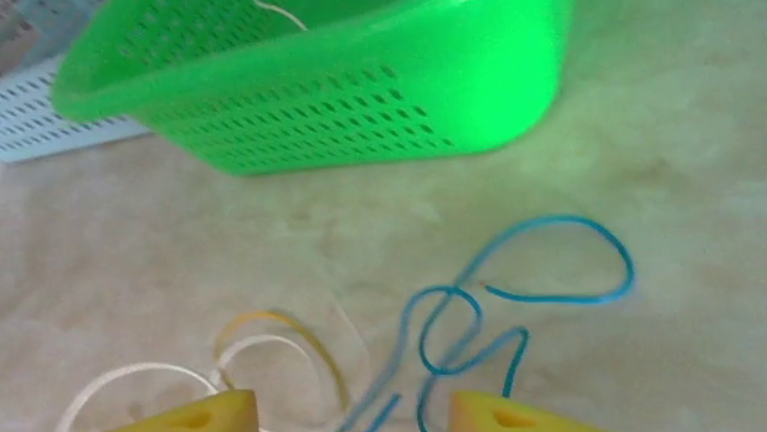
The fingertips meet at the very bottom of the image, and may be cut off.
Query: Would lining up on the pale blue basket at (13, 108) mean heading right?
Result: no
Query: If the hand keeps moving straight where it points, how far until the fingertips are level with the pale blue basket at (13, 108)? (in cm)
Result: ~36.1 centimetres
Query: how far left-right is the green basket at (322, 63) relative to the hand
(in cm)
Result: 0.9 centimetres left
Query: From the fingertips, how far forward (along the gripper axis) is the green basket at (322, 63)? (in cm)
Result: ~10.7 centimetres
Query: What is the vertical displacement of the green basket at (322, 63) from the gripper axis in the gripper's frame? (in cm)
Result: 3.4 centimetres up
